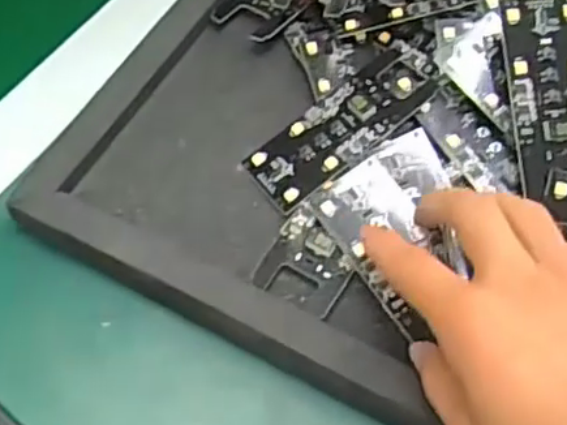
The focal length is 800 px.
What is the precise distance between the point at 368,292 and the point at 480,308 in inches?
3.51

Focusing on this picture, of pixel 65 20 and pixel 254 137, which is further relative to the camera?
pixel 65 20

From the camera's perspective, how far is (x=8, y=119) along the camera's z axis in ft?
1.376

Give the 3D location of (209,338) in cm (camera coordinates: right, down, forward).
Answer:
(-3.4, 5.8, 37.1)

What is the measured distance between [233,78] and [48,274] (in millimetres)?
144

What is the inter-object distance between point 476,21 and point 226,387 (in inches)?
8.88

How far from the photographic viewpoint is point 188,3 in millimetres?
442

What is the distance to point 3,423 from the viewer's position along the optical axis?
0.179 m

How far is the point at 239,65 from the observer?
44.2 cm

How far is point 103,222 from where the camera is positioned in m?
0.378

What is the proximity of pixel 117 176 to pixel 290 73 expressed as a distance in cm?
11.1

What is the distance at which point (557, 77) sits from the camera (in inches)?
14.75

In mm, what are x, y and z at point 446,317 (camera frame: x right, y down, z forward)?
(60, 39, 297)

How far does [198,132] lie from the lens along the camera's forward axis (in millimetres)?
417

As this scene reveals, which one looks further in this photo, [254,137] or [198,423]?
[254,137]

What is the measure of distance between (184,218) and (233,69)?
98mm

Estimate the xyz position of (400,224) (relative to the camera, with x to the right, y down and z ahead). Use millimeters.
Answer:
(55, 6, 377)

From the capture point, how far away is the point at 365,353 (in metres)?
0.348

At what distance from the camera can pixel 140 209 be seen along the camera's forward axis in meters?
0.390

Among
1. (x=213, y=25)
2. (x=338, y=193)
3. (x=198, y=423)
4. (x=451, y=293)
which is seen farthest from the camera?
(x=213, y=25)

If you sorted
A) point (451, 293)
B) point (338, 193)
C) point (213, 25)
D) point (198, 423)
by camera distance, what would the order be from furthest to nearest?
point (213, 25) → point (338, 193) → point (198, 423) → point (451, 293)

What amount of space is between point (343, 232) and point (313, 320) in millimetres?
46

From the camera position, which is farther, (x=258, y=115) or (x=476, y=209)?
(x=258, y=115)
